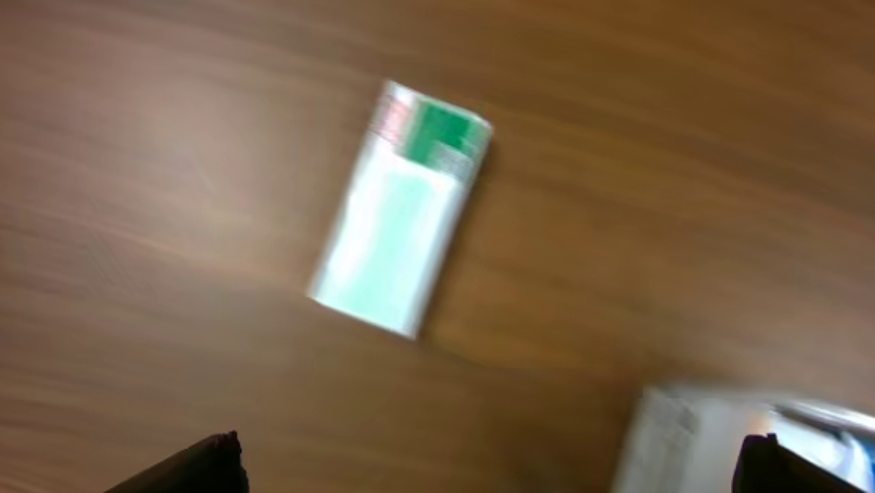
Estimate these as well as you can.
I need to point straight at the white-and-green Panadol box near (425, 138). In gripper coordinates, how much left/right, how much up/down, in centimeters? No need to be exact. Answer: 3 left, 2 up
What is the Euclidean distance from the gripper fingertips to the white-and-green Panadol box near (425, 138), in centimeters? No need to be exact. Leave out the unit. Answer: 20
